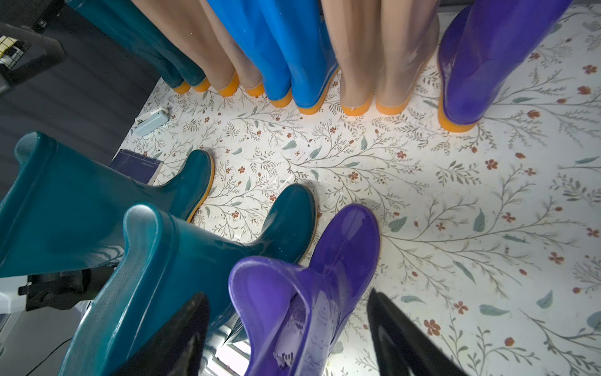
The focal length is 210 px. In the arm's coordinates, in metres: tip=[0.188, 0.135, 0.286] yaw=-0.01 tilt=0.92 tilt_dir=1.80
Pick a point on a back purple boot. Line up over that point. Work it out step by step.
Back purple boot: pixel (495, 32)
Where the gripper would land: (339, 291)
Gap right in the picture: about 0.193 m
Gap up in the picture: about 0.234 m
Picture right, in the arm's axes = (cos(yaw), sin(yaw)) = (cos(-0.01), sin(-0.01)) = (1.000, -0.010)
Picture up, in the arm's axes = (-sin(yaw), cos(yaw)) = (0.010, 1.000)
Move = gap right * picture right + gap up * picture up = 0.193 * (1.000, -0.010) + 0.234 * (0.010, 1.000) = (0.195, 0.232) m
Target = tip + move = (0.188, 0.135) + (0.195, 0.232) = (0.383, 0.367) m
Distance to move = sqrt(0.195^2 + 0.232^2) = 0.303 m
Lined up to begin with (within 0.02 m)? 0.303 >= 0.02, so no
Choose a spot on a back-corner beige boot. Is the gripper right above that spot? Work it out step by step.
Back-corner beige boot: pixel (410, 17)
Where the gripper would land: (339, 291)
Gap right in the picture: about 0.116 m
Gap up in the picture: about 0.269 m
Picture right, in the arm's axes = (cos(yaw), sin(yaw)) = (cos(-0.01), sin(-0.01)) = (1.000, -0.010)
Picture up, in the arm's axes = (-sin(yaw), cos(yaw)) = (0.010, 1.000)
Move = gap right * picture right + gap up * picture up = 0.116 * (1.000, -0.010) + 0.269 * (0.010, 1.000) = (0.119, 0.268) m
Target = tip + move = (0.188, 0.135) + (0.119, 0.268) = (0.307, 0.403) m
Distance to move = sqrt(0.119^2 + 0.268^2) = 0.293 m
Lined up (within 0.02 m)? 0.293 >= 0.02, so no
